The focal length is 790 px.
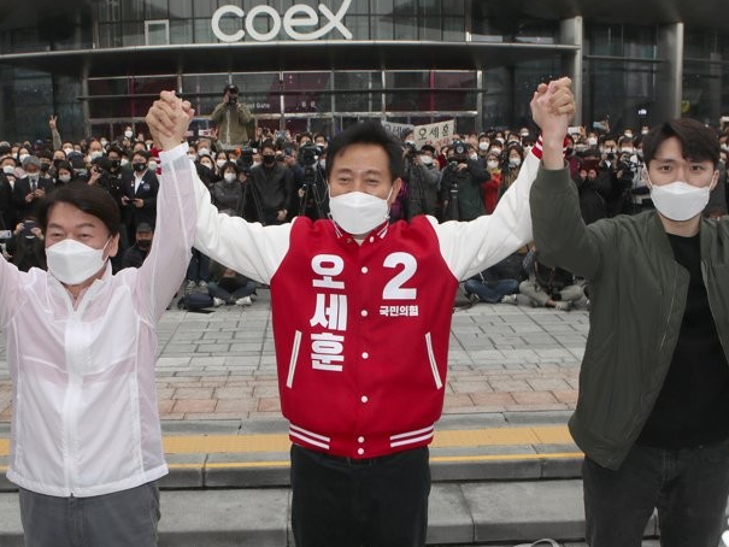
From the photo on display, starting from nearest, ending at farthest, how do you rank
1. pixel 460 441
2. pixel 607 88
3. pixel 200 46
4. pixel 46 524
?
1. pixel 46 524
2. pixel 460 441
3. pixel 200 46
4. pixel 607 88

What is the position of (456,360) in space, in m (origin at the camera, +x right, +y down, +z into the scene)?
(0.85, 0.82, 7.56)

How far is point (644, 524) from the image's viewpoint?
3115 millimetres

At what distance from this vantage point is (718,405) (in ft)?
9.99

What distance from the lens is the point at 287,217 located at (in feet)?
41.2

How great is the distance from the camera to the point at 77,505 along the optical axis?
2.72 metres

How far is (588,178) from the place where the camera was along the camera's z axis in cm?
1130

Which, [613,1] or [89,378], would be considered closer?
[89,378]

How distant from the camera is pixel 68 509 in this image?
2726 millimetres

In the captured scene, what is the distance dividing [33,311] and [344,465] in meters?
1.24

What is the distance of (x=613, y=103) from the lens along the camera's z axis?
1486 inches

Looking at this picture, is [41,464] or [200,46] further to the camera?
[200,46]

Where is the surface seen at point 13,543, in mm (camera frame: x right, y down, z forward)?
(-1986, 1529, 4458)

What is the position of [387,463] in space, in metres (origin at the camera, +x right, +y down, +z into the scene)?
(0.08, 0.66, 2.82)

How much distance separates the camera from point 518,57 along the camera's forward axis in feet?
117

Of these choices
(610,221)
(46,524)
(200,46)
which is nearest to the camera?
(46,524)

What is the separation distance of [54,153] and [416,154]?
718 cm

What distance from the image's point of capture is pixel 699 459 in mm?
3023

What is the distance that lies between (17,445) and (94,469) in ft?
1.14

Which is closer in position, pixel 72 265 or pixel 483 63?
pixel 72 265

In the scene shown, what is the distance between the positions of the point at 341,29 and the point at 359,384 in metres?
32.5

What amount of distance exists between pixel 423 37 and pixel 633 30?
10968mm

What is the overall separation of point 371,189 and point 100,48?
34114 millimetres
